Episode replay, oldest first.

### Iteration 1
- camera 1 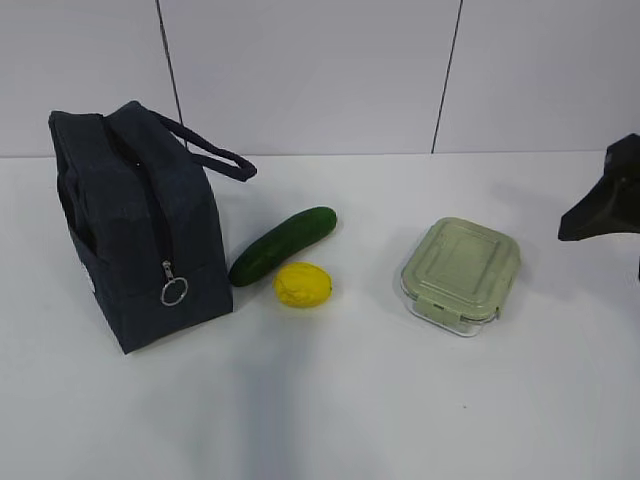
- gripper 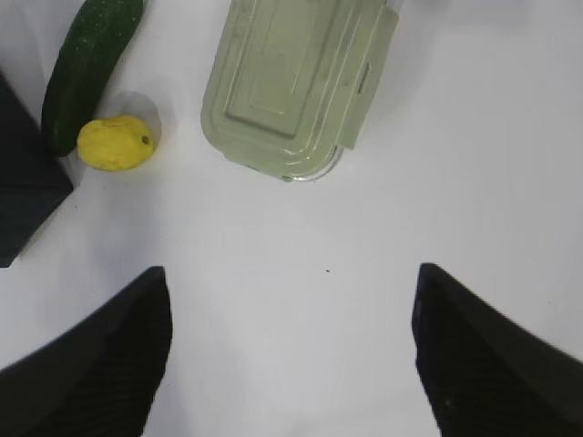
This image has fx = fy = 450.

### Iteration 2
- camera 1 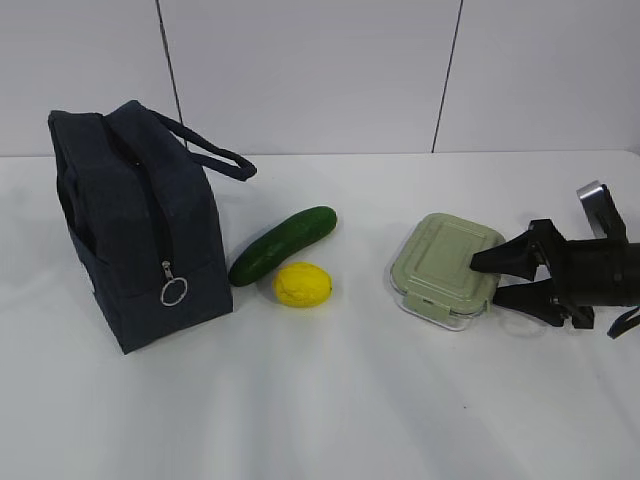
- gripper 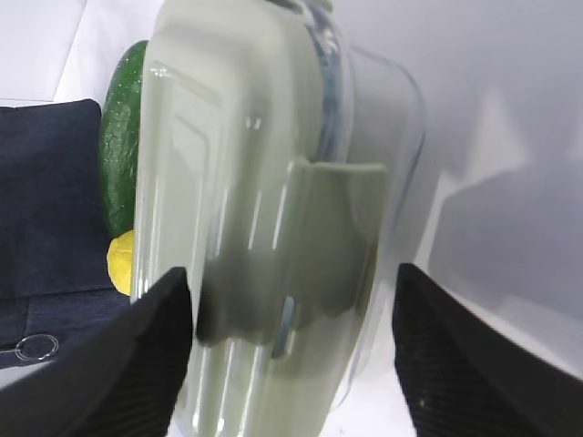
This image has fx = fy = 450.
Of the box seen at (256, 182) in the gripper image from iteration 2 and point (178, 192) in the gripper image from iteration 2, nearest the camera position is the box seen at (256, 182) in the gripper image from iteration 2.
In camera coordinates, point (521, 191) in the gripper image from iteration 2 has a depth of 10.7 centimeters.
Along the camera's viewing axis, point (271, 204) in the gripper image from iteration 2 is 9.3 centimeters out.
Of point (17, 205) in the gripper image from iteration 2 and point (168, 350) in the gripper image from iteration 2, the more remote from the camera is point (17, 205) in the gripper image from iteration 2.
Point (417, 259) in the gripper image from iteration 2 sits 13.4 centimeters from the camera.
